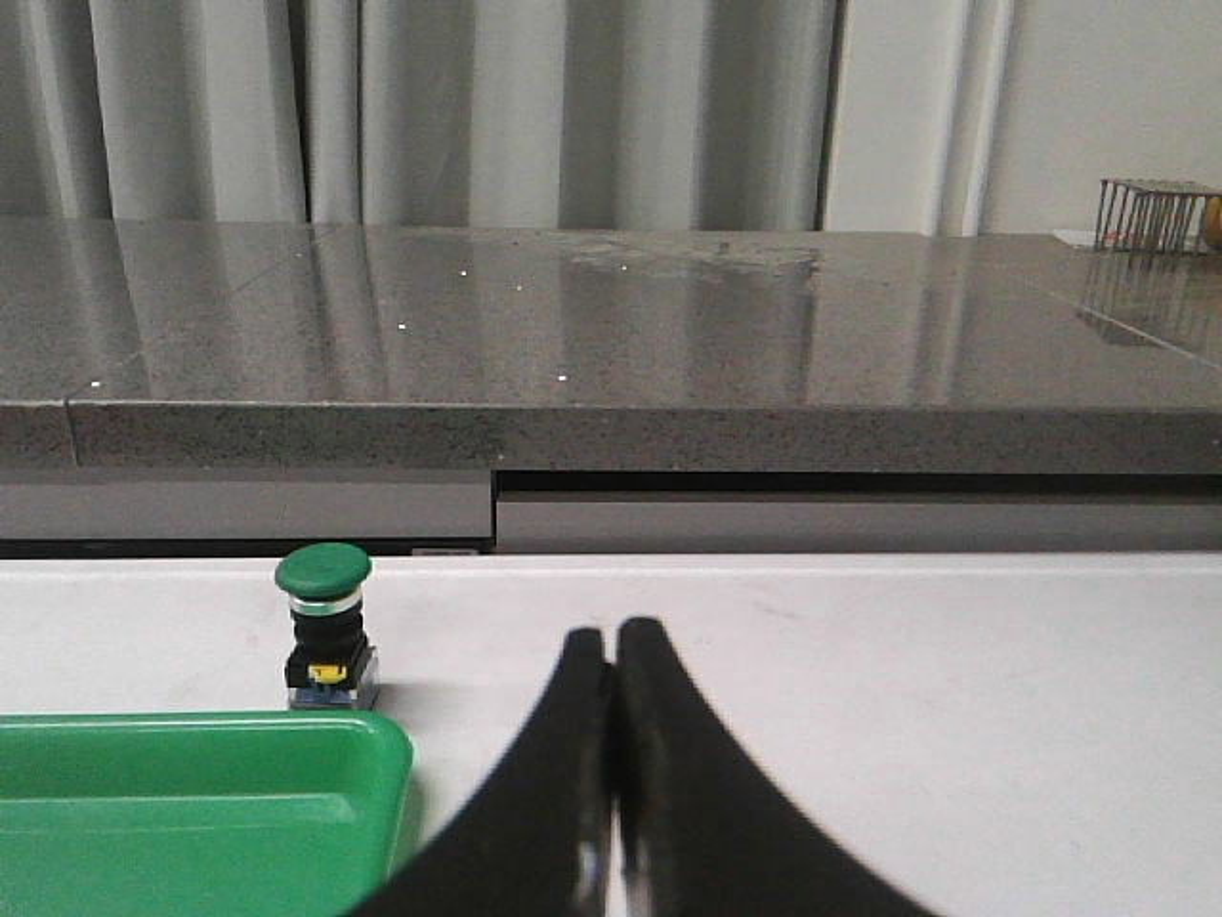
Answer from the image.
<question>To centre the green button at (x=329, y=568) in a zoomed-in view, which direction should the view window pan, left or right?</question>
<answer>left</answer>
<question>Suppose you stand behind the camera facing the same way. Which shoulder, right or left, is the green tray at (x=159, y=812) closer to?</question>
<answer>left</answer>
